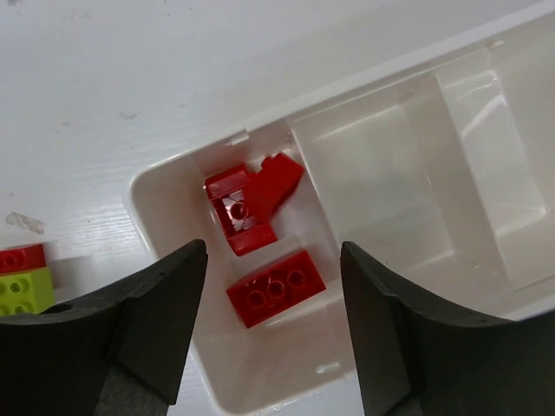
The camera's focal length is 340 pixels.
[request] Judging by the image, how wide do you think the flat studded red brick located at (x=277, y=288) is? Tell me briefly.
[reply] 0.033 m or so.
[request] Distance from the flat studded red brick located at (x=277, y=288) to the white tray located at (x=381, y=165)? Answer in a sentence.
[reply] That's roughly 0.119 m.
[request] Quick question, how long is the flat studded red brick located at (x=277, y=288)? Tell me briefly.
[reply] Probably 0.064 m.
